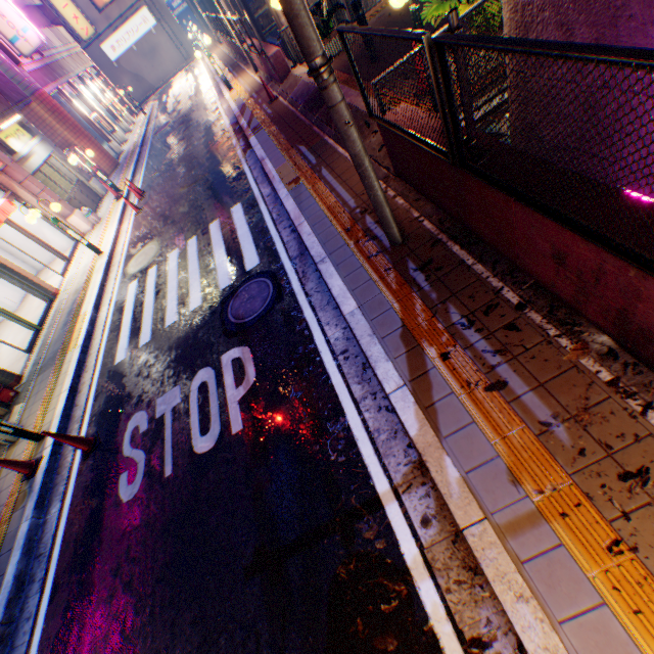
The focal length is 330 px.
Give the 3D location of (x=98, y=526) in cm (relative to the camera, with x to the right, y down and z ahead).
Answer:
(-343, 300, 491)

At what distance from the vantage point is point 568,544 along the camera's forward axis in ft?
7.66

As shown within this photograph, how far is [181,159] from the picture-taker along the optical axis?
14.7 metres

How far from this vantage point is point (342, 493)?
3.49 metres

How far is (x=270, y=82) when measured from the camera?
44.6ft

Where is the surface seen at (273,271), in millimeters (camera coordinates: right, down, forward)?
(-1048, -1088, 6391)

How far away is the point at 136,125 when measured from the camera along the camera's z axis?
27.6 m

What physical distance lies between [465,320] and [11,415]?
1055cm

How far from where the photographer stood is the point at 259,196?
28.2 ft

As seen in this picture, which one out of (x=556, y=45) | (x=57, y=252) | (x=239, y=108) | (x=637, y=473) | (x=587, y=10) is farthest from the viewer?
(x=239, y=108)

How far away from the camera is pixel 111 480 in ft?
17.5

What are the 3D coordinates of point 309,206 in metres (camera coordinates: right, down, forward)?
(-0.36, -2.44, 6.65)

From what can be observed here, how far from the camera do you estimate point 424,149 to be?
385cm

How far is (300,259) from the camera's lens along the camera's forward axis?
615 centimetres

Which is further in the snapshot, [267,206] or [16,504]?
[267,206]

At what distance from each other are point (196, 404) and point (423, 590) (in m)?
4.05

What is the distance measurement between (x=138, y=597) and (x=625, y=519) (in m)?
5.07

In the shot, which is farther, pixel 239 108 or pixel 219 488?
pixel 239 108

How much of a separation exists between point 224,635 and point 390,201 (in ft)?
19.7

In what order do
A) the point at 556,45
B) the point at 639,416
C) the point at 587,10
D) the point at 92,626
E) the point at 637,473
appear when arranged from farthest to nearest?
the point at 92,626, the point at 587,10, the point at 639,416, the point at 637,473, the point at 556,45

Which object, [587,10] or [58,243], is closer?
[587,10]

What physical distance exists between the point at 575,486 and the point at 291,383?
3243 mm

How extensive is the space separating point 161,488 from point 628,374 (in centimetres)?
562
